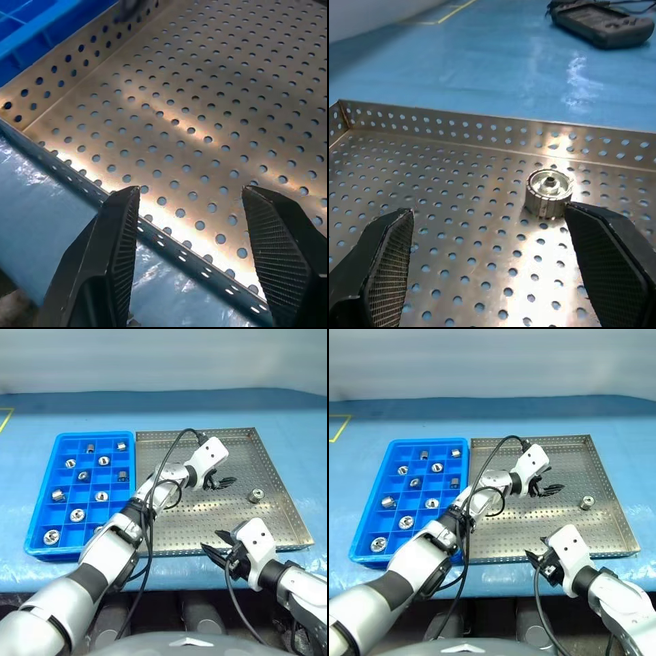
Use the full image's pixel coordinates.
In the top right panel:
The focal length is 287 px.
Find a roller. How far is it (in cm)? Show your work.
Location: (548, 192)
Edges: (544, 218), (552, 169)
Size in the image = sqrt((552 - 544)^2 + (218 - 169)^2) = 50 px
Physical size ≈ 4.0 cm
Distance from the camera = focal length * physical size / size in the image = 287 * 4.0 / 50 = 23.0 cm
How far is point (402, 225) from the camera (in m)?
0.092
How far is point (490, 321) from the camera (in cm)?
17.0
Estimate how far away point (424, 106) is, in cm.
37.6
